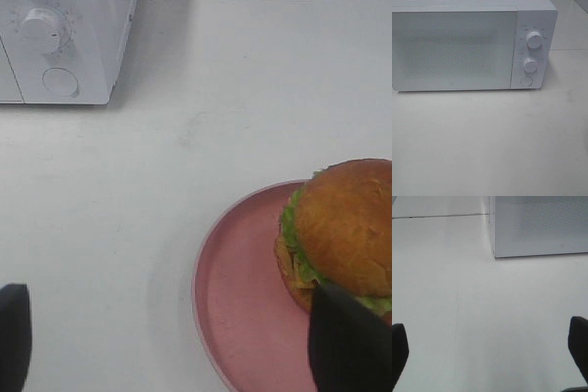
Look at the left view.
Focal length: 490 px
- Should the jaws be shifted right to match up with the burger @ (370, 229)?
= yes
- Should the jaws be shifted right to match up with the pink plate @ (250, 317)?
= yes
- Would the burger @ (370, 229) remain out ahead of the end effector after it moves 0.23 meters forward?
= no
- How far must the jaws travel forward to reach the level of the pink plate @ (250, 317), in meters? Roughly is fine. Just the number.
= 0.21
